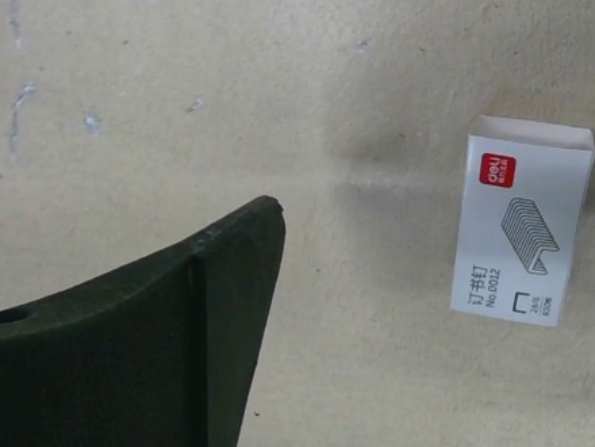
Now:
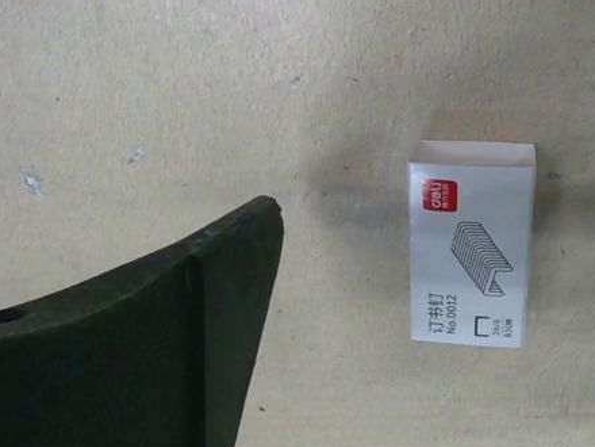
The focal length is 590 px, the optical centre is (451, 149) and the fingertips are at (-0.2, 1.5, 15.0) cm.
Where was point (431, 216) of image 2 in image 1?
[486, 189]
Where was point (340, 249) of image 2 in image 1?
[385, 216]
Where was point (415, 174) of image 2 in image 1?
[474, 147]
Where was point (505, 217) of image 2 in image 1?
[558, 197]
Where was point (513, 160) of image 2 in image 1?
[571, 142]
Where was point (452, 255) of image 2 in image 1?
[501, 230]
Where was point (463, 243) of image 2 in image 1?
[513, 219]
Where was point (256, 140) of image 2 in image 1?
[316, 100]
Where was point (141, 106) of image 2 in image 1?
[206, 57]
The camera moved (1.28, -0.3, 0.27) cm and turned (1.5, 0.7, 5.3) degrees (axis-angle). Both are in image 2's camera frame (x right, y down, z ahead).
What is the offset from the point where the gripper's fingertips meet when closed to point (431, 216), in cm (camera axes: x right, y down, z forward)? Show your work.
Same point in image 1: (486, 189)
Lens distortion: small
With the camera's turn undone = (486, 189) rotated by (-1.5, -0.7, -5.3) degrees = (483, 201)
Disparity in x = 483 - 431 = 52 px
Pixels from centre = 483 - 451 = 32 px
Depth = (focal length · move right - pixels from centre · move ahead) / disparity = (590 · 1.28 - 32 · 0.27) / 52 = (755.2 - 8.64) / 52 = 746.56 / 52 = 14.4 cm
Right of the camera = (x - centre x) · depth / focal length = (431 - 451) · 14.4 / 590 = -0.5 cm
Down from the camera = (y - centre y) · depth / focal length = (216 - 149) · 14.4 / 590 = 1.6 cm
From the fingertips = (right, down, depth) - fingertips = (-0.5, 1.6, 14.4) - (-0.2, 1.5, 15.0) = (-0.3, 0.1, -0.6) cm
Is that point where the fingertips would close? yes
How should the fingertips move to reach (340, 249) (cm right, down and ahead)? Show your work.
Same point in image 1: (385, 216)
Lens distortion: small
With the camera's turn undone = (385, 216) rotated by (-1.5, -0.7, -5.3) degrees = (385, 238)
Disparity in x = 385 - 340 = 45 px
Pixels from centre = 385 - 451 = -66 px
Depth = (focal length · move right - pixels from centre · move ahead) / disparity = (590 · 1.28 - (-66) · 0.27) / 45 = (755.2 - (-17.82)) / 45 = 773.02 / 45 = 17.2 cm
Right of the camera = (x - centre x) · depth / focal length = (340 - 451) · 17.2 / 590 = -3.2 cm
Down from the camera = (y - centre y) · depth / focal length = (249 - 149) · 17.2 / 590 = 2.9 cm
From the fingertips = (right, down, depth) - fingertips = (-3.2, 2.9, 17.2) - (-0.2, 1.5, 15.0) = (-3.0, 1.4, 2.2) cm
Is that point where the fingertips would close? no
